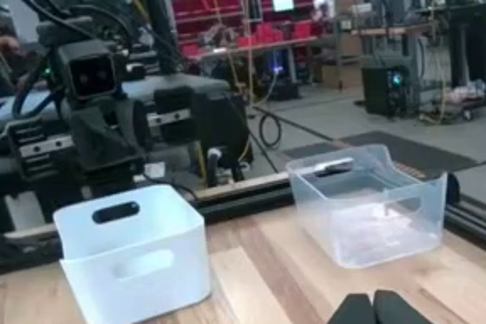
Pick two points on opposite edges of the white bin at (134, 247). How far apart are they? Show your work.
True size ≈ 12.9 cm
Opposite edges: (65, 274), (205, 239)
Size in the image = √((205 − 65)² + (274 − 239)²) = 144 px
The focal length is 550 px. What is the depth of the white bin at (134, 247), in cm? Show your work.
Distance = focal length × true size / size in the image = 550 × 12.9 / 144 = 49.3 cm
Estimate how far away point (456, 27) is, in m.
4.601
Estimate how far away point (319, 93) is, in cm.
537.1
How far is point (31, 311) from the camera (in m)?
0.589
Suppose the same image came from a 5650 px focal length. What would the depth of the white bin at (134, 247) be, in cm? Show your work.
Distance = focal length × true size / size in the image = 5650 × 12.9 / 144 = 506.1 cm
